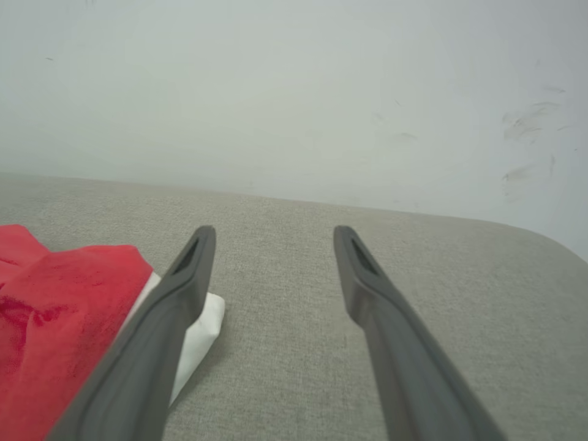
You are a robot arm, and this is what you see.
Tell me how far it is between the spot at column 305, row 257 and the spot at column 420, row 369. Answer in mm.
About 236 millimeters apart.

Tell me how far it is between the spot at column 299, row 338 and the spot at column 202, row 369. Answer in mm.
About 70 millimeters apart.

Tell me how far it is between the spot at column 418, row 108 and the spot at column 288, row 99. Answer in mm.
About 216 millimeters apart.

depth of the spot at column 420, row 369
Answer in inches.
Roughly 2.5 inches.

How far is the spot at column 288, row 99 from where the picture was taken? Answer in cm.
That's 50.9 centimeters.

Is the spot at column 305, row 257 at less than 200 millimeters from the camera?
no

